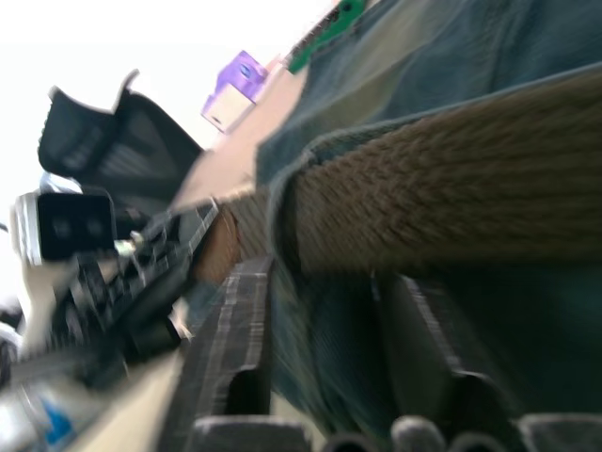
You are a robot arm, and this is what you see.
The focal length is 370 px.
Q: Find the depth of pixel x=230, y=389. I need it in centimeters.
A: Close to 5.9cm.
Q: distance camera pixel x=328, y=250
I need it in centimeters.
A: 9.6cm or so.
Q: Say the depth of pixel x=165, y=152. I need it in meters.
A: 1.001m or so.
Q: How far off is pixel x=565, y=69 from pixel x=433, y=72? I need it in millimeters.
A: 85mm
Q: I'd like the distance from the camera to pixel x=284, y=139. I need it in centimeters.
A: Approximately 37.0cm.
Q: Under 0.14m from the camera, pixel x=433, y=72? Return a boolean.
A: False
